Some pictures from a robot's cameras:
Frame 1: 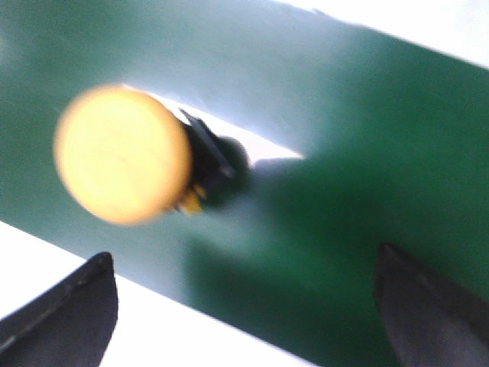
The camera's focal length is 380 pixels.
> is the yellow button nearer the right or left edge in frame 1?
left
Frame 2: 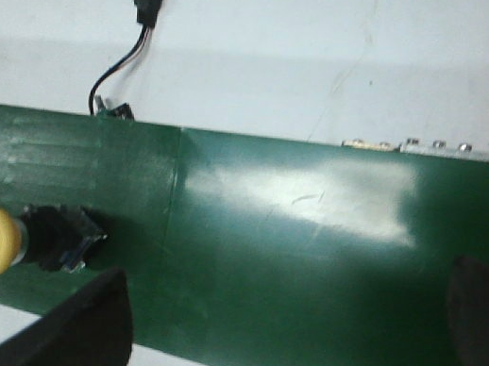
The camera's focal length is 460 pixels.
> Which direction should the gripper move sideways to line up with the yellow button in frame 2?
left
